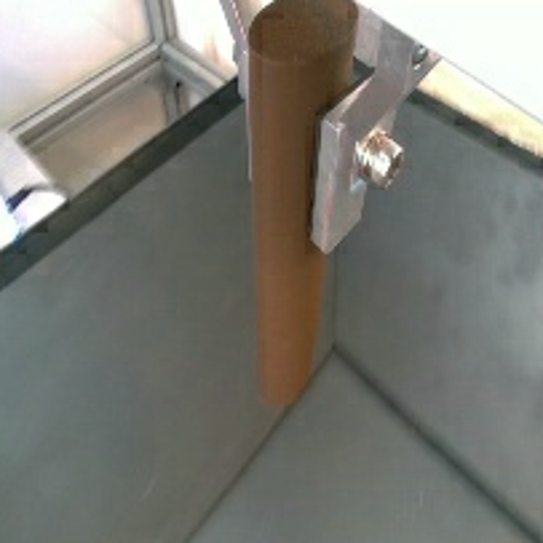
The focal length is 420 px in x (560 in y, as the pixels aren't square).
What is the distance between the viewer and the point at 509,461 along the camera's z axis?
0.355 meters

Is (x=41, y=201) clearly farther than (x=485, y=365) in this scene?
Yes

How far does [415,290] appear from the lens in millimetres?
402

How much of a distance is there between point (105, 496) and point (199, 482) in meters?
0.077

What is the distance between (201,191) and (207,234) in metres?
0.028

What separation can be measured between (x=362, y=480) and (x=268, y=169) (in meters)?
0.310

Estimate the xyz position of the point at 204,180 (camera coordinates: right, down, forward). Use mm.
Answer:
(-58, -60, 369)

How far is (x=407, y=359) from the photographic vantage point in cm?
40.2

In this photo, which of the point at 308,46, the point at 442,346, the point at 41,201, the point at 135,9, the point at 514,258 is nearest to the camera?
the point at 308,46

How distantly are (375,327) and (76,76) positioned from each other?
685 millimetres

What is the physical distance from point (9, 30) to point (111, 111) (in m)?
0.180

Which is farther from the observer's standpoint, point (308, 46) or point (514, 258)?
point (514, 258)

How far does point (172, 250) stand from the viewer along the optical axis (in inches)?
13.88

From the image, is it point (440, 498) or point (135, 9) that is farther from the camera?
point (135, 9)

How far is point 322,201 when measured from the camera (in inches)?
5.11

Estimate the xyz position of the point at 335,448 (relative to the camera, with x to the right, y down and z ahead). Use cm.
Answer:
(6.1, 12.6, 39.6)

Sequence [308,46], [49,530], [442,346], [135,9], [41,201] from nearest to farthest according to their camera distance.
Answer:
[308,46] < [49,530] < [442,346] < [41,201] < [135,9]

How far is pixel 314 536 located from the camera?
358 mm

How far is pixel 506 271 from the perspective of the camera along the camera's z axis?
1.194 feet

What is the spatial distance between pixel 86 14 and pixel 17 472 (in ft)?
2.236

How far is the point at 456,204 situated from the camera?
1.274ft

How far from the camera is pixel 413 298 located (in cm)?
40.3

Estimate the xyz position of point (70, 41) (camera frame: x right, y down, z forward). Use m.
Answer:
(-0.368, -0.317, 0.770)
